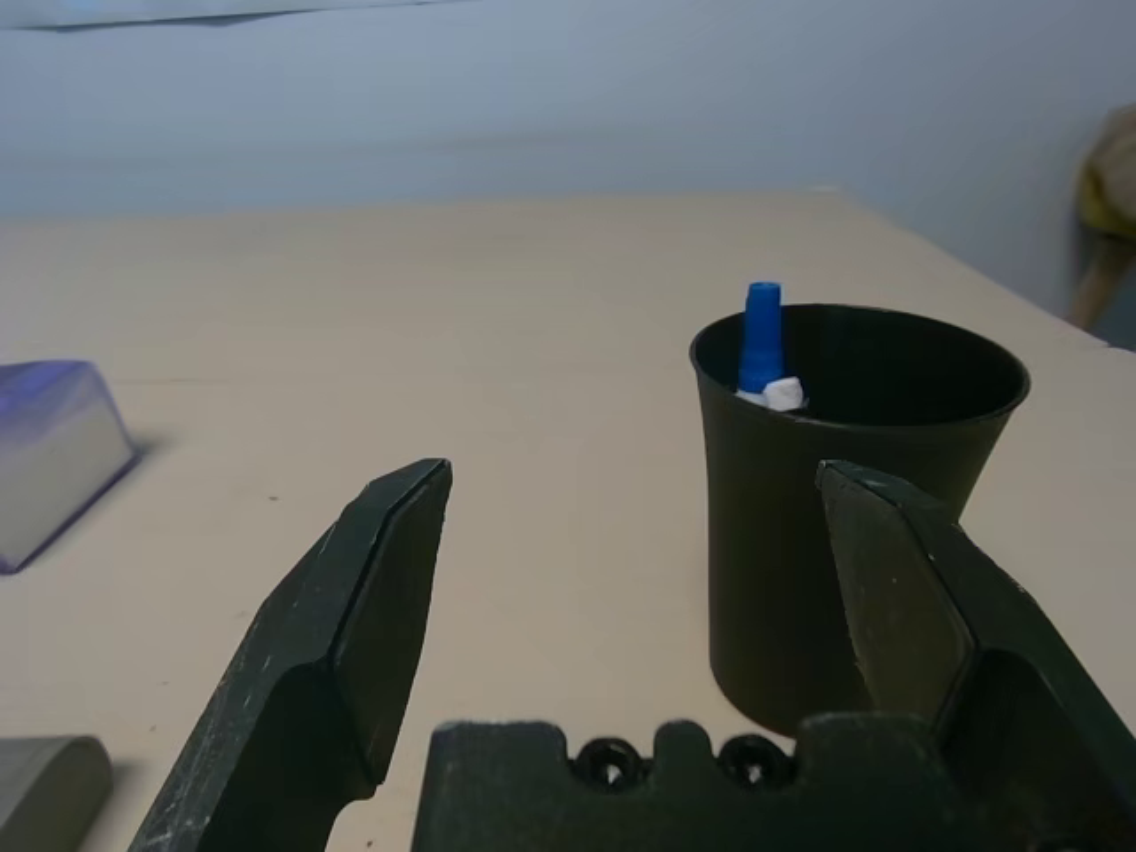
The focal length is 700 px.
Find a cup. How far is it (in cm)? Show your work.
Position in the image: (913, 394)
Edges: (711, 661), (889, 311)
Apparent size = √((889 - 711)² + (661 - 311)²) = 393 px
Real size ≈ 12.2 cm
Depth = focal length × real size / apparent size = 700 × 12.2 / 393 = 21.7 cm
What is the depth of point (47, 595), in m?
0.28
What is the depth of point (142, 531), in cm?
32.2
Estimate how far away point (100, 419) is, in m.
0.36
